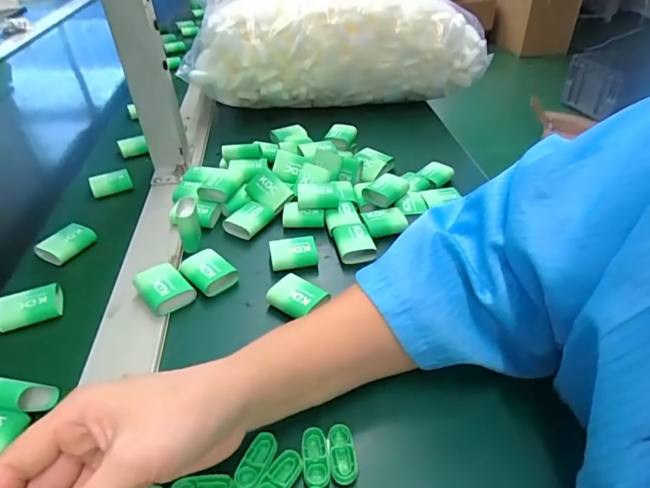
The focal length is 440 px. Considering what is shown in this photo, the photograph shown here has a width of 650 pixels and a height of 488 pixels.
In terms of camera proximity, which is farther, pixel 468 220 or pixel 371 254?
pixel 371 254

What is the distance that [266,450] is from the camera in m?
0.272

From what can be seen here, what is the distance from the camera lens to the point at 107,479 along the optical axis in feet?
0.661

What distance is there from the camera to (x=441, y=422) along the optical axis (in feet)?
0.997

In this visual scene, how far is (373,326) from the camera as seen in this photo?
0.913 ft

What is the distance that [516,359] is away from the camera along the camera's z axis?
11.53 inches

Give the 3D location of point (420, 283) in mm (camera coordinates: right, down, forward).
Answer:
(62, 26, 285)

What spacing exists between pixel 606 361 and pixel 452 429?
137 millimetres

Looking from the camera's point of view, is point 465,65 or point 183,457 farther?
point 465,65

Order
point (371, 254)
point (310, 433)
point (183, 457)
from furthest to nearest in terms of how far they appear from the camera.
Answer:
point (371, 254)
point (310, 433)
point (183, 457)

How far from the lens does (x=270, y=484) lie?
0.255m

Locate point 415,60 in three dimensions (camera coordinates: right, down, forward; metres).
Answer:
(0.130, -0.264, 0.630)

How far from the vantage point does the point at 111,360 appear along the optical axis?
34.4 cm

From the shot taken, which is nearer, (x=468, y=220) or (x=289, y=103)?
(x=468, y=220)

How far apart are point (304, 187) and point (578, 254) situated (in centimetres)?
29.3

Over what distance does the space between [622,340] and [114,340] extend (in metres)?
0.339

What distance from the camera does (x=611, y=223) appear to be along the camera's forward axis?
8.37 inches

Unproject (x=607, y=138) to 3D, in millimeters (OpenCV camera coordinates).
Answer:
(162, -61, 246)

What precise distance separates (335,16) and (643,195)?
1.599ft

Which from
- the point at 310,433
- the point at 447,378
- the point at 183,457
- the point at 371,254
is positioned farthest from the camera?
the point at 371,254

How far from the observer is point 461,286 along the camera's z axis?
29.6cm

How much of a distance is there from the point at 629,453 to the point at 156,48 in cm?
50.9

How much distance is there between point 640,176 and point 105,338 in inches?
14.53
